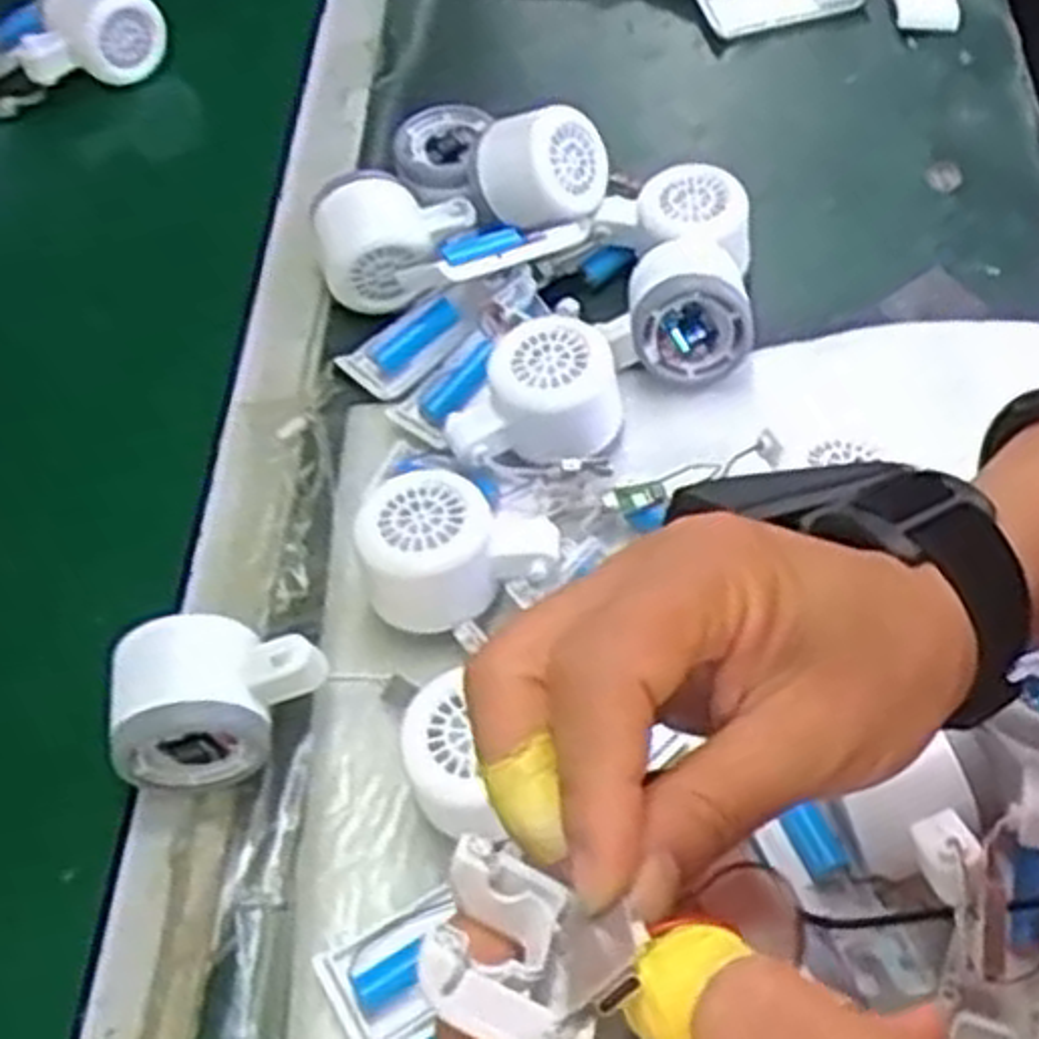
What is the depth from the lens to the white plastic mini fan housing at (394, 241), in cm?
68.9
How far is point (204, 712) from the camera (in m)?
0.509
